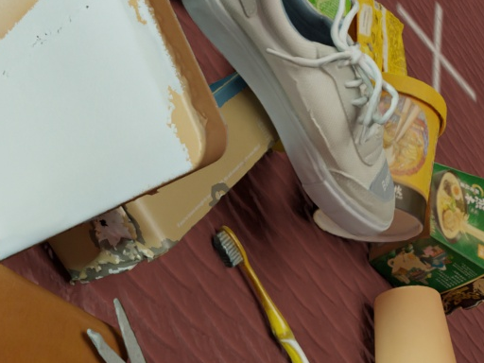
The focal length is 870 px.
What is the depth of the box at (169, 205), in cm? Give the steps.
Opposite edges: (71, 281), (259, 101)
Real size ≈ 16.7 cm
Size in the image = √((259 − 71)² + (281 − 101)²) = 260 px
Distance = focal length × real size / size in the image = 870 × 16.7 / 260 = 55.9 cm
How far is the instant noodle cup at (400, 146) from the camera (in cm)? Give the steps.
Opposite edges: (431, 86), (353, 239)
Real size ≈ 14.7 cm
Size in the image = √((431 − 353)² + (239 − 86)²) = 172 px
Distance = focal length × real size / size in the image = 870 × 14.7 / 172 = 74.4 cm
